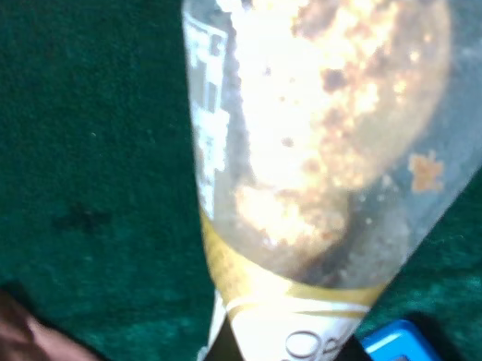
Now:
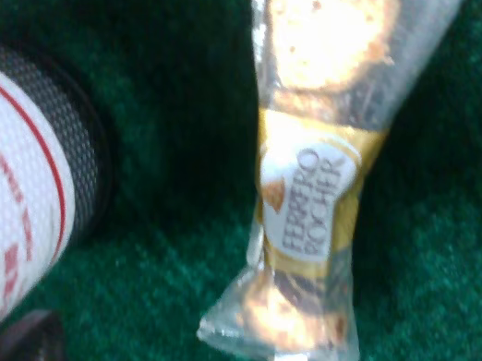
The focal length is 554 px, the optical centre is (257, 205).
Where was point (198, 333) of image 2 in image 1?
out of view
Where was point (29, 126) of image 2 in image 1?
out of view
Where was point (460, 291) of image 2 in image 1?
out of view
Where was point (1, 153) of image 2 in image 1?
out of view
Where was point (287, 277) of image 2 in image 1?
out of view
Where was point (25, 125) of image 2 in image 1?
out of view
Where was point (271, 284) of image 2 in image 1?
out of view
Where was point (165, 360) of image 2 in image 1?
out of view
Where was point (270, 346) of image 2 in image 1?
out of view
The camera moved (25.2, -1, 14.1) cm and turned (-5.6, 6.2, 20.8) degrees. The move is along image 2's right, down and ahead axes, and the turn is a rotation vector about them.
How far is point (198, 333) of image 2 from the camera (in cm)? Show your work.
Match in image 1: out of view, so can't triangulate
Depth ≈ 18.6 cm
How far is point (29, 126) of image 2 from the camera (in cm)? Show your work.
Match in image 1: out of view, so can't triangulate
Depth ≈ 14.1 cm
